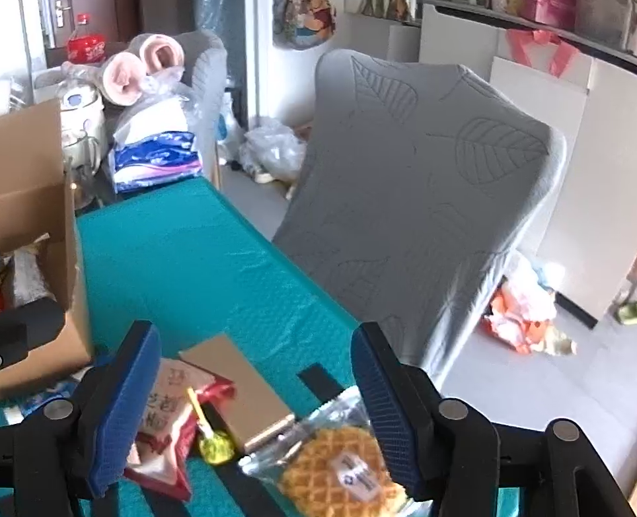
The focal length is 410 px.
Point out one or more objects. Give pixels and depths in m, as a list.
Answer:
- lollipop [215, 448]: 0.264 m
- pink pouch [166, 419]: 0.250 m
- waffle [339, 480]: 0.246 m

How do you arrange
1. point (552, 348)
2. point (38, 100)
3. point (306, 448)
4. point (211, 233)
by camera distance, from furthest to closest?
point (552, 348) > point (38, 100) > point (211, 233) > point (306, 448)

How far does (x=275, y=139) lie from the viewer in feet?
6.569

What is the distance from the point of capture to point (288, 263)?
0.464 m

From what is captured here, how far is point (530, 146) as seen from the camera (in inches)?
15.96

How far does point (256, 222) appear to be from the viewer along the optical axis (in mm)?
1839

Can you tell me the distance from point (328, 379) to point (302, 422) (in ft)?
0.210

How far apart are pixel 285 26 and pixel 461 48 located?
92.5 cm

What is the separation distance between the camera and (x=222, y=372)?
30.2cm

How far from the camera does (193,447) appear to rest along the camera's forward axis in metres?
0.283

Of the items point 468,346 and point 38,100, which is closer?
point 38,100

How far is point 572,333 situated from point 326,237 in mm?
1286

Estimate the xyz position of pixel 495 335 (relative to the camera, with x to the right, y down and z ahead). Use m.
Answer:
(0.654, 0.289, 1.375)

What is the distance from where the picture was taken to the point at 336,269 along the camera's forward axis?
64.4 centimetres

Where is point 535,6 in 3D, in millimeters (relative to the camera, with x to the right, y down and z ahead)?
(801, -834, 1071)

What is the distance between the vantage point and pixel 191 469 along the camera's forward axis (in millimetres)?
269

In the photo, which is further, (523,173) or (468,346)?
(468,346)

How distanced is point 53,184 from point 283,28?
1840 mm
